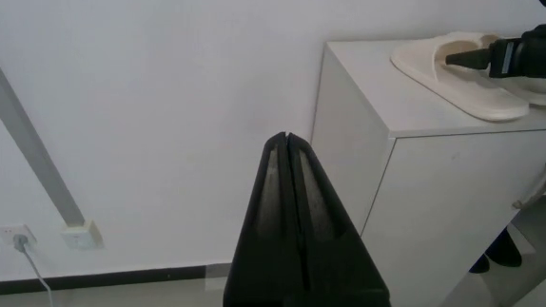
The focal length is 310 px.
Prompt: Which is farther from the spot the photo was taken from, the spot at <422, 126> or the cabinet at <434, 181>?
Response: The cabinet at <434, 181>

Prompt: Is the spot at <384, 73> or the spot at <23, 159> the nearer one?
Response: The spot at <384, 73>

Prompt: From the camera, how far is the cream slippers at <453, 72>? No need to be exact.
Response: 38 centimeters

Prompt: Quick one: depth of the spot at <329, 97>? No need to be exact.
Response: 50 centimeters

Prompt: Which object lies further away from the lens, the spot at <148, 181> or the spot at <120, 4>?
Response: The spot at <148, 181>

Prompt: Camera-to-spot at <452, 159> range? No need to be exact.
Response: 34 centimeters

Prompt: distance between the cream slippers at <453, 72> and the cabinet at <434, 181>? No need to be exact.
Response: 14 centimeters

